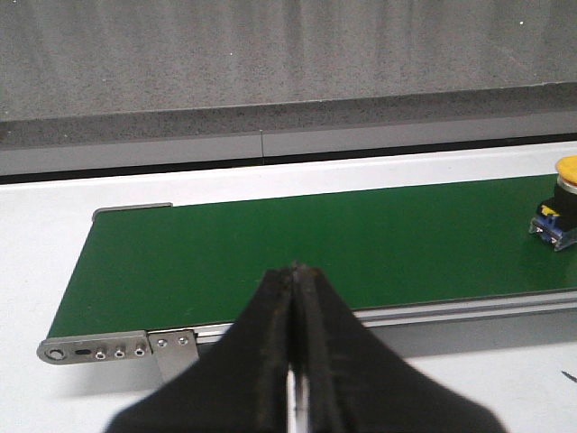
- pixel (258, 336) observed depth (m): 0.084
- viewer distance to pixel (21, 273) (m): 0.469
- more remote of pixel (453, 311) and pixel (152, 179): pixel (152, 179)
